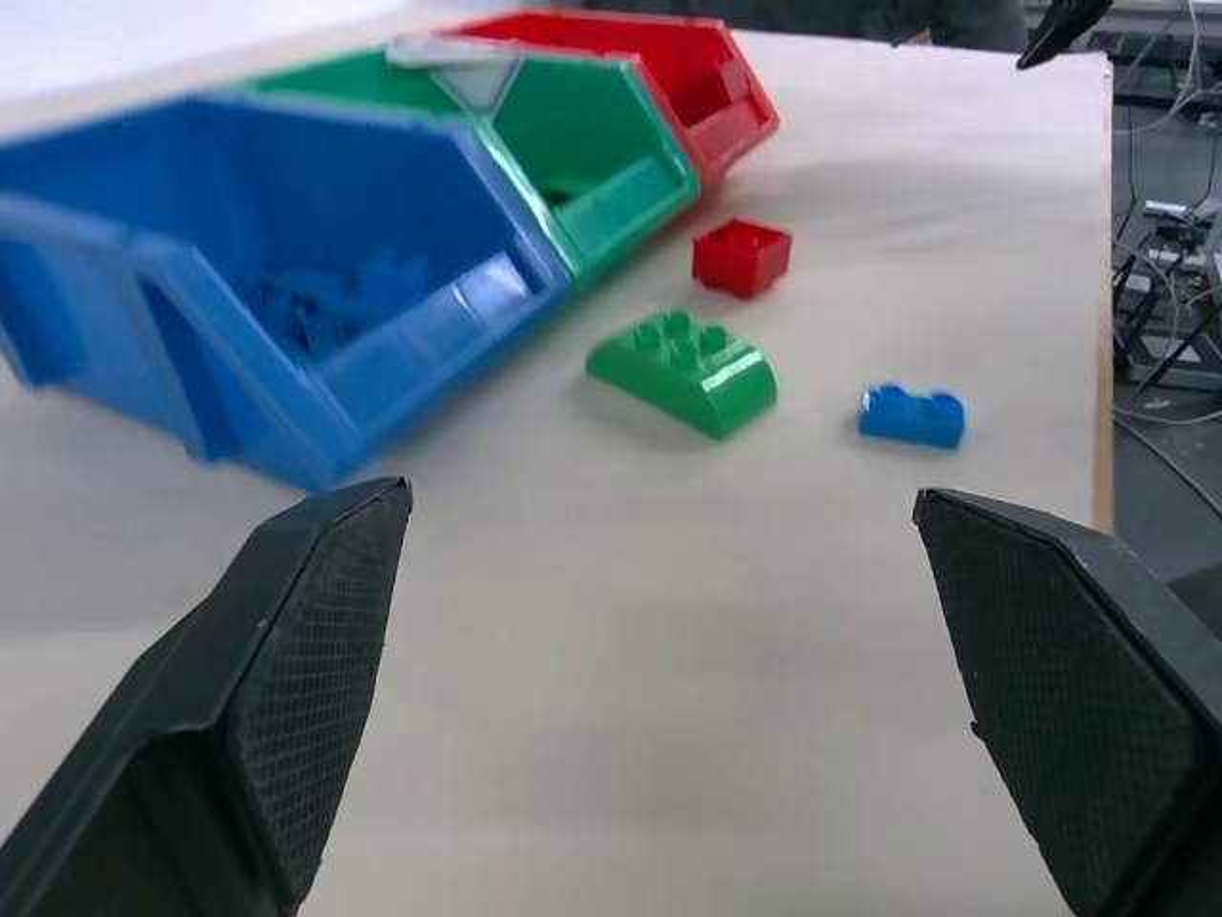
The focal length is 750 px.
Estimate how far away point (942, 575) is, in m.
0.10
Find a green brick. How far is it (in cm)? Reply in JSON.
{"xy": [694, 371], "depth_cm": 24.9}
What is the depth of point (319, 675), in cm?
7.0
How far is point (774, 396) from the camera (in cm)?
26.0
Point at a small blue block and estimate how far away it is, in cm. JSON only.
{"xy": [892, 415], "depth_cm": 24.3}
